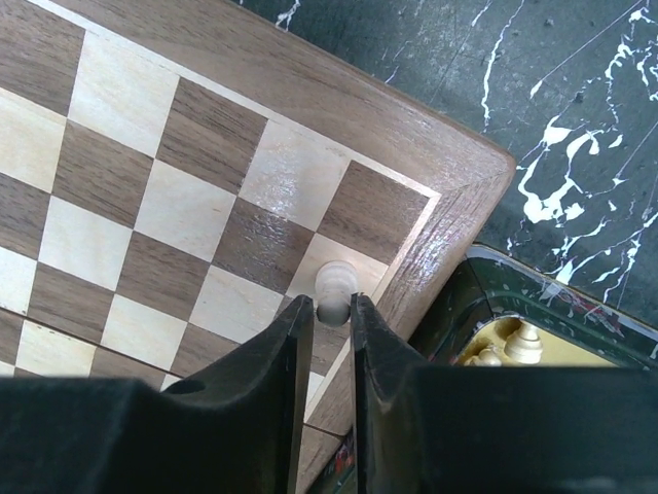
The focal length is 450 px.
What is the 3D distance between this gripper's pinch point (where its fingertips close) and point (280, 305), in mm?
34

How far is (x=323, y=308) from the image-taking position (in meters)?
0.152

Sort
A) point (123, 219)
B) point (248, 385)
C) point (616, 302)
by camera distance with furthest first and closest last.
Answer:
1. point (616, 302)
2. point (123, 219)
3. point (248, 385)

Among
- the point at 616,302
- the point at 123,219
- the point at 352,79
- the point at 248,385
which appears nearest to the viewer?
the point at 248,385

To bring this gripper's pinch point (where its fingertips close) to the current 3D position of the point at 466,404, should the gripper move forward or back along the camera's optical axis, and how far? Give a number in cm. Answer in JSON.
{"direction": "back", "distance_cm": 11.5}

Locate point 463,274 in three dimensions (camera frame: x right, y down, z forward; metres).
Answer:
(0.052, 0.010, 0.169)

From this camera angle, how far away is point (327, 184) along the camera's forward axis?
156mm

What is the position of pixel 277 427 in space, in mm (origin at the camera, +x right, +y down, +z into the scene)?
(-12, 41, 102)

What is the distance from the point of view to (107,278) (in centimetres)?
17.8

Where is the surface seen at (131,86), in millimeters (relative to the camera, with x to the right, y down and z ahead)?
(-64, -52, 147)

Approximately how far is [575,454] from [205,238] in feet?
0.502

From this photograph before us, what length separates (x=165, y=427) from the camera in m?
0.047

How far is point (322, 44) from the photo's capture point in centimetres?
16.1

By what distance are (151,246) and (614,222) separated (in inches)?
7.33

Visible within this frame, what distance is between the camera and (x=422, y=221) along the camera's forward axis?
0.159 m

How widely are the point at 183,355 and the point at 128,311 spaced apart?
0.095 ft

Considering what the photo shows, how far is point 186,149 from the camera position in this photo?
15.5 centimetres

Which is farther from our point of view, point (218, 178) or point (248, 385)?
point (218, 178)

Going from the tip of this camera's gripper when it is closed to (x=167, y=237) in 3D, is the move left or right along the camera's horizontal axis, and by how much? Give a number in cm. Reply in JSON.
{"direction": "left", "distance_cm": 6.0}

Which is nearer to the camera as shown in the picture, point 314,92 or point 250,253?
point 314,92

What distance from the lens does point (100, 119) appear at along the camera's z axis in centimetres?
15.3

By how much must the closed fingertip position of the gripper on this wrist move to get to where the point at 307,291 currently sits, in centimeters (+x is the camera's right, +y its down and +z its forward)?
(-0.8, -0.2, 2.5)

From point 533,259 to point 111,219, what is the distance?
170 millimetres

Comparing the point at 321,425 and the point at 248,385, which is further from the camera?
the point at 321,425

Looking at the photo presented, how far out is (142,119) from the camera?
0.497ft

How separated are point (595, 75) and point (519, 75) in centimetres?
2.8

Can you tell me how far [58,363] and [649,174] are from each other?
0.259 metres
